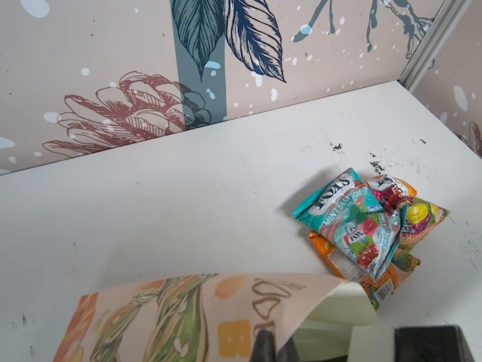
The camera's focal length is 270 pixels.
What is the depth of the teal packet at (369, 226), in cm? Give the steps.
Physical span ≈ 13.6 cm
Edges: (322, 189), (397, 248)
Span in the image = √((397 − 322)² + (248 − 189)²) = 95 px
Distance from the camera = focal length × physical span ÷ span in the image = 270 × 13.6 ÷ 95 = 38.7 cm
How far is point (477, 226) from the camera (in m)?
0.52
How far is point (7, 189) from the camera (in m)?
0.39
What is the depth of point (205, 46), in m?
0.44
